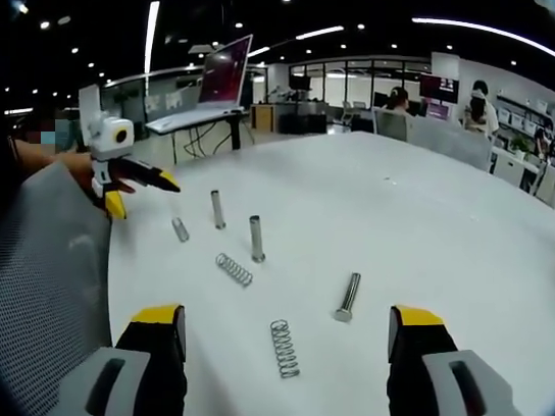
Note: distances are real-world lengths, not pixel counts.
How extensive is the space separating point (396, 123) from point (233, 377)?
6.806 feet

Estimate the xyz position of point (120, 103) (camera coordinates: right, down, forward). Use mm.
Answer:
(-4029, -2741, 4016)

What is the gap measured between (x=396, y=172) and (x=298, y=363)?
0.547 meters

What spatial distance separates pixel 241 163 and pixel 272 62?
6.225m

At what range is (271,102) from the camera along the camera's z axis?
17.539ft

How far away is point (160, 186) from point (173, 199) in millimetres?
90

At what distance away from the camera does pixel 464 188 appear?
44.9cm

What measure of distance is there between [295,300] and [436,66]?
18.720 feet

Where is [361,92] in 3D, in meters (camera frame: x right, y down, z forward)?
(2.197, -3.075, 4.825)

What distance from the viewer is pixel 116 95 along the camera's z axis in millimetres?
3872

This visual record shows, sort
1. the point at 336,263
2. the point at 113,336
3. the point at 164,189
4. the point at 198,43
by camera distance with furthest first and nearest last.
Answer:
the point at 198,43 → the point at 164,189 → the point at 336,263 → the point at 113,336

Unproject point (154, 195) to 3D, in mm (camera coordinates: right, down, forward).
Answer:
(-286, -32, 447)

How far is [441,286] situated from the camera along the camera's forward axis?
0.190 meters

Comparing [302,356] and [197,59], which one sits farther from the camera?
[197,59]

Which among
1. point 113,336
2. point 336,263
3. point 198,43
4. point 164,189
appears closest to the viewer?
point 113,336

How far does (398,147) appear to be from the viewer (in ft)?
2.718

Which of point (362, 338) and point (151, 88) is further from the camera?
point (151, 88)

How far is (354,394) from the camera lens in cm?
11.0

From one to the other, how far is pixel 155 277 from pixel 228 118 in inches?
19.50

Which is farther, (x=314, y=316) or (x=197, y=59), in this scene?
(x=197, y=59)

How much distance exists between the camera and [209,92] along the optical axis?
0.697 meters

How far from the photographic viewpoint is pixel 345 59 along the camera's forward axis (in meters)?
4.620

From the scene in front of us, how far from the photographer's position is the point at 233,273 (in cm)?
23.0
